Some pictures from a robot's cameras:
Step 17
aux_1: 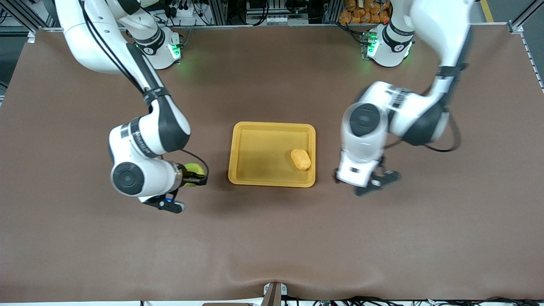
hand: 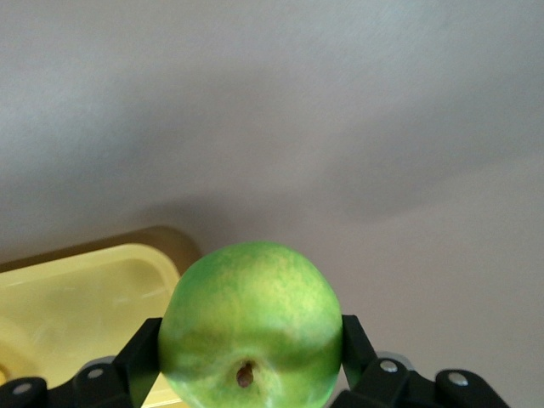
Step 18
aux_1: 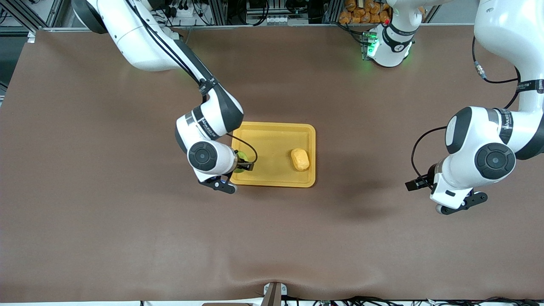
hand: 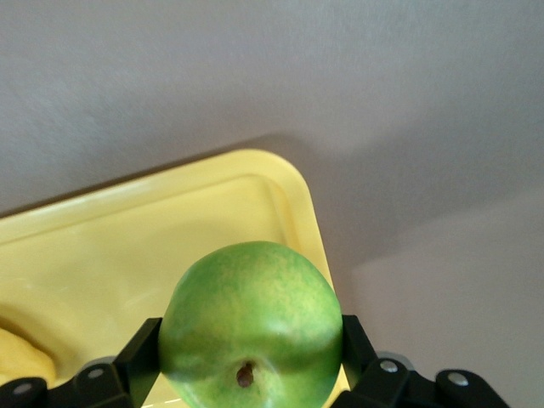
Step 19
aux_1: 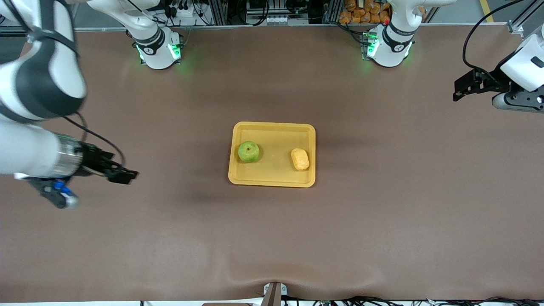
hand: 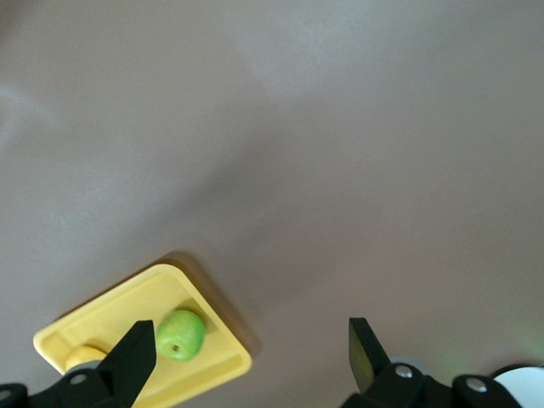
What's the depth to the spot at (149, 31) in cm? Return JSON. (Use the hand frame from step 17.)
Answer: {"result_cm": 24.6}
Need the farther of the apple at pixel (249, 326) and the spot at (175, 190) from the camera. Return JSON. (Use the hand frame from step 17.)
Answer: {"result": "spot at (175, 190)"}
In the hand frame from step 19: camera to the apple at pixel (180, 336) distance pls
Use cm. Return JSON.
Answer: {"result_cm": 52.9}
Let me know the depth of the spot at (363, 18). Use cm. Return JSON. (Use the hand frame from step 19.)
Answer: {"result_cm": 42.1}
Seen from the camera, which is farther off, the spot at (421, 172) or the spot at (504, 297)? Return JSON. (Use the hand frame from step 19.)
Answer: {"result": "spot at (504, 297)"}
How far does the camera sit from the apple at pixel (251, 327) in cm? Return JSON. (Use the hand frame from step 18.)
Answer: {"result_cm": 11.9}
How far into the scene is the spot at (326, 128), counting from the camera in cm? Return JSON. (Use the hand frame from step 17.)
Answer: {"result_cm": 28.0}
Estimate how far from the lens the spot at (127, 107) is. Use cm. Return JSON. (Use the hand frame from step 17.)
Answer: {"result_cm": 26.8}
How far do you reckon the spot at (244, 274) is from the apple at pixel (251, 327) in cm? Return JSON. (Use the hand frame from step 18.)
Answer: {"result_cm": 2.0}
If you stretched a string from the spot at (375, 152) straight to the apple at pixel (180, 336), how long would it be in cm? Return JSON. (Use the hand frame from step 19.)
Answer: {"result_cm": 41.9}
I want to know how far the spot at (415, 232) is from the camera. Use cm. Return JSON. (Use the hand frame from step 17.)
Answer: {"result_cm": 32.4}
